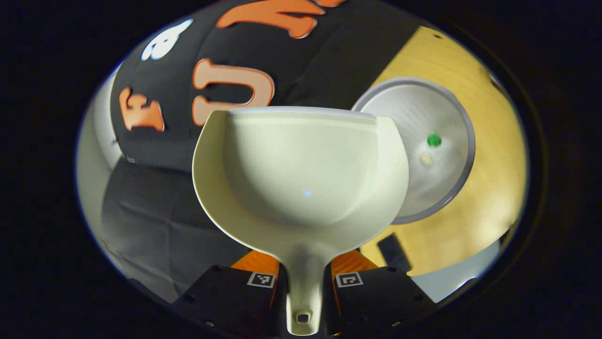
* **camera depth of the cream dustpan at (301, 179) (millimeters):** 136
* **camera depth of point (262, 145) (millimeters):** 137
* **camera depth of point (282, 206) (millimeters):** 134
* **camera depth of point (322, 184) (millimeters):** 136
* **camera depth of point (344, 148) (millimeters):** 136
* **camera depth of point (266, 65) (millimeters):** 293
